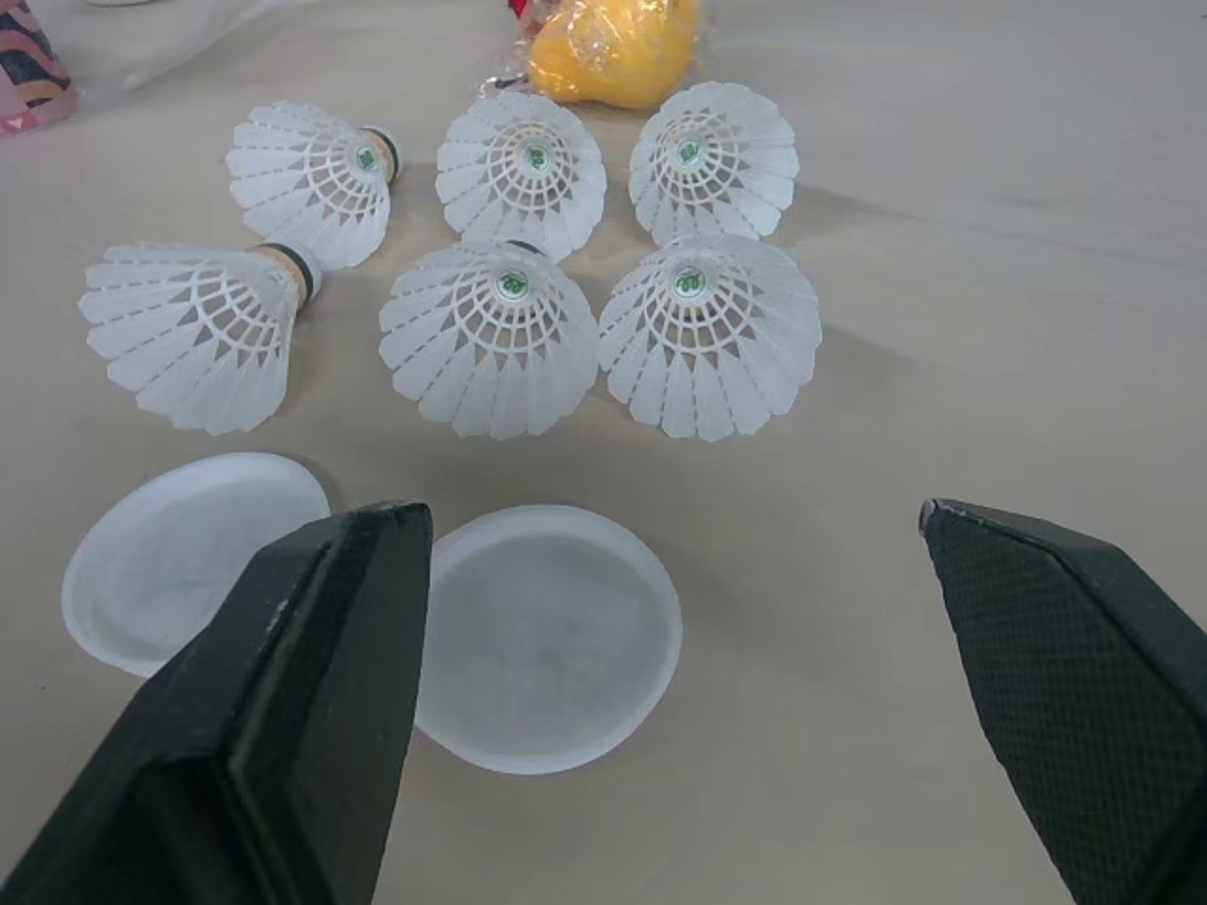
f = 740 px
(1) Would a left-to-right scan of this photo reach the white latticed plastic shuttlecock before the round white plastic lid?
Solution: No.
(2) In a left-right mirrored copy of the photo, which side of the white latticed plastic shuttlecock is the round white plastic lid on, right or left?
Solution: Right.
